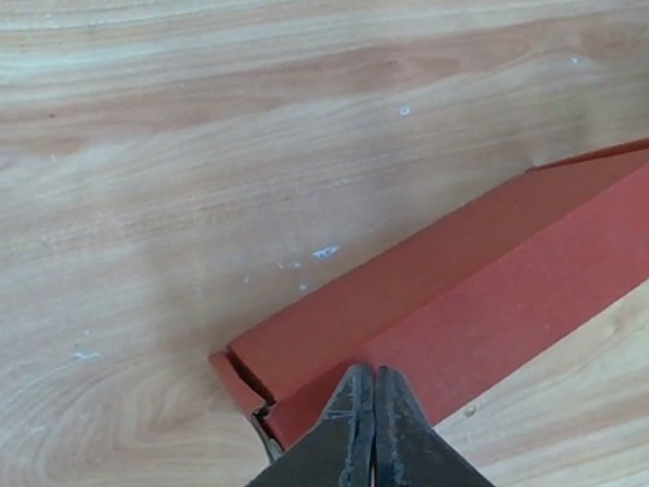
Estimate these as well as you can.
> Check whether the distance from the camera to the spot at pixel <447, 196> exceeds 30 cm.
No.
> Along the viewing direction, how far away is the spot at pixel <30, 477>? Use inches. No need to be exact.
The depth is 8 in.
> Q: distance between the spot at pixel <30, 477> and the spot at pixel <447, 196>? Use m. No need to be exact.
It's about 0.16 m.
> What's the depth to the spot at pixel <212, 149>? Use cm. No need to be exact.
22 cm or so.
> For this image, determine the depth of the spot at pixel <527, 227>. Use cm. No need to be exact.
I'd estimate 17 cm.
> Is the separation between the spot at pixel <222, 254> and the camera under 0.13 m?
No.
